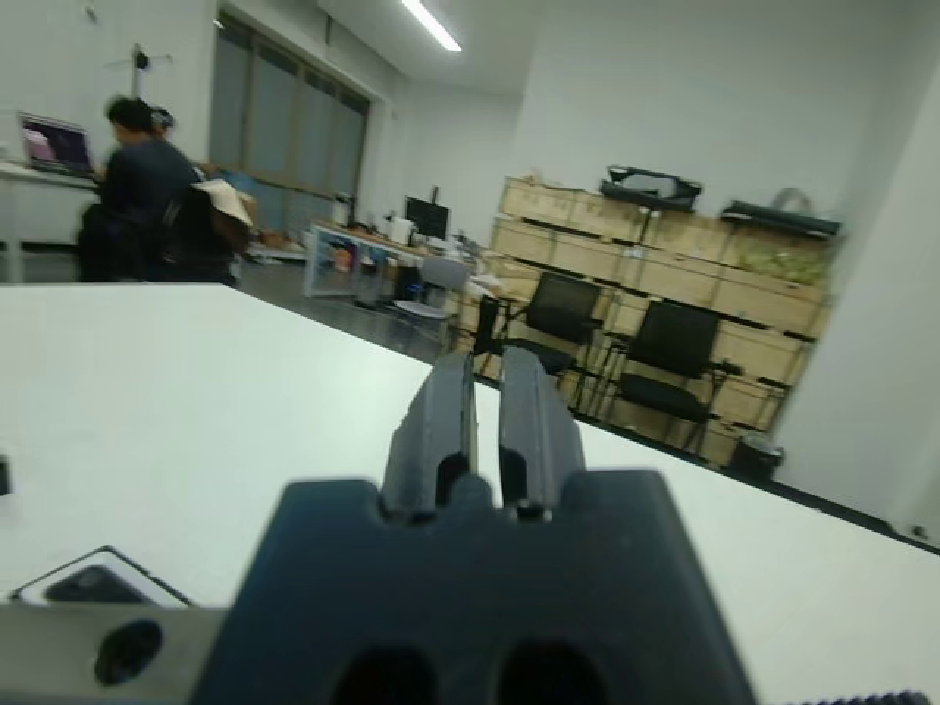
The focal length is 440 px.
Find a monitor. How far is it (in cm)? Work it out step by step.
Pixel: (429, 216)
Endpoints: (405, 213), (447, 223)
Apparent size = sqrt((447 - 405)^2 + (223 - 213)^2) = 43 px
Real size ≈ 41.7 cm
Depth = focal length * real size / apparent size = 440 * 41.7 / 43 = 426.7 cm
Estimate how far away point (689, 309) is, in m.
2.424
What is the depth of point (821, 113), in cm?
242.8
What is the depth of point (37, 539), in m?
0.257
